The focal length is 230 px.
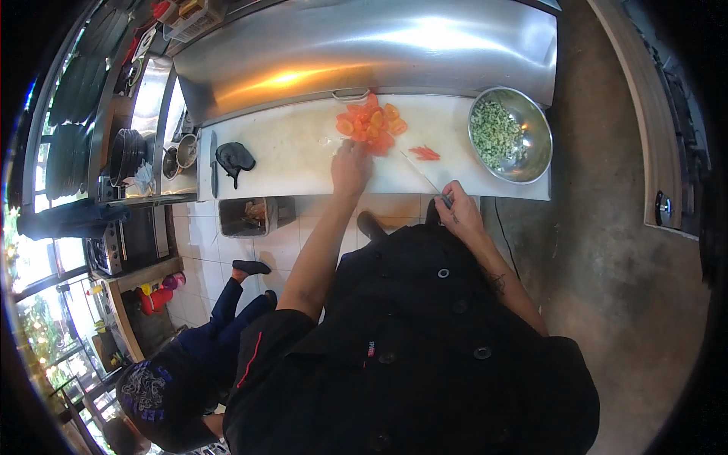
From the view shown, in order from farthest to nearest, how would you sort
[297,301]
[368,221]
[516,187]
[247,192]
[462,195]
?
[368,221]
[247,192]
[516,187]
[462,195]
[297,301]

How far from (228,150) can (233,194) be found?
0.496ft

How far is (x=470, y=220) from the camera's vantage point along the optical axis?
462 mm

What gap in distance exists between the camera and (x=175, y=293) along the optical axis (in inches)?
74.53

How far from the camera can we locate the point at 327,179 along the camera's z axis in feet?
2.044

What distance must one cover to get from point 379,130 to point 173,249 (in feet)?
7.530

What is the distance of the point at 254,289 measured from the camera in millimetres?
1632

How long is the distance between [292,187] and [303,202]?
34.72 inches

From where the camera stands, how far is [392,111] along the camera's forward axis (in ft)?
1.816

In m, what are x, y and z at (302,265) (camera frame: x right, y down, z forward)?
(-0.111, 0.065, 0.426)

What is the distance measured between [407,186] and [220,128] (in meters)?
0.666

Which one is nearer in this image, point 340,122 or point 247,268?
point 340,122

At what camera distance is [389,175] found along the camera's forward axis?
59.8cm

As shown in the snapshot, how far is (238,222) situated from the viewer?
1.380 m

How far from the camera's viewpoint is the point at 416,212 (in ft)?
4.630

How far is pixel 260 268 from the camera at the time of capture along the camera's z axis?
5.228 feet

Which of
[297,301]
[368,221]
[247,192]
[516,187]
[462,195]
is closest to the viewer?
[297,301]

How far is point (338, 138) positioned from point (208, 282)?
6.582 ft

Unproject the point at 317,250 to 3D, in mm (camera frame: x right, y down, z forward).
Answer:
(-86, 38, 445)

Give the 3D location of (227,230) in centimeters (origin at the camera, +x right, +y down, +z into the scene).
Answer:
(-87.0, -0.4, 133.5)

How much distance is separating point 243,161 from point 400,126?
474 mm

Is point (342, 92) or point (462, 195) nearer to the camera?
point (462, 195)
